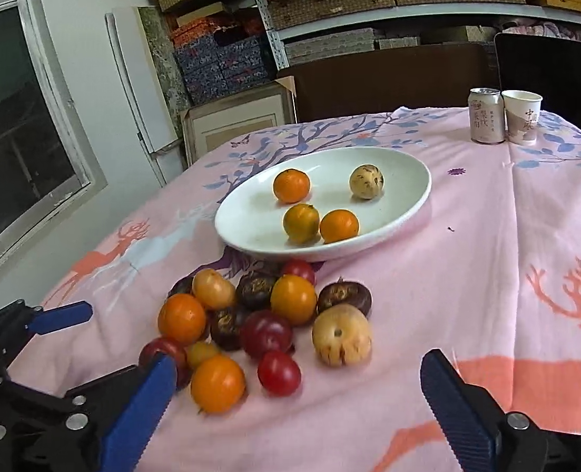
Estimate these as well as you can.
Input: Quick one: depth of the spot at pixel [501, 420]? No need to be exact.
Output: 6 centimetres
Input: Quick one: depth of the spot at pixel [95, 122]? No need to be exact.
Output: 123 centimetres
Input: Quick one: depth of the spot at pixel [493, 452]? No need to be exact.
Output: 5 centimetres
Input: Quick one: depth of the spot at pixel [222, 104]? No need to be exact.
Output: 147 centimetres
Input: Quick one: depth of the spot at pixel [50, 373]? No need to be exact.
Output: 26 centimetres
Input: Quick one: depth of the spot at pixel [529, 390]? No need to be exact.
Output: 14 centimetres
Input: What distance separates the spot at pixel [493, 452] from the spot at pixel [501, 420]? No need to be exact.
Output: 1 centimetre
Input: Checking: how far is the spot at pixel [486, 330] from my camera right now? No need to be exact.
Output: 19 centimetres
